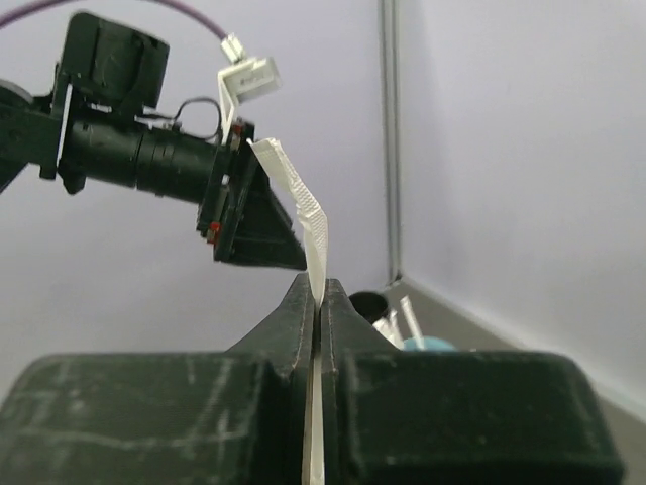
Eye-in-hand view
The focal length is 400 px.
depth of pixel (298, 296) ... 12 centimetres.
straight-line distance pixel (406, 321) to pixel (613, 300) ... 38 centimetres.
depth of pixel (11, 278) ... 59 centimetres.
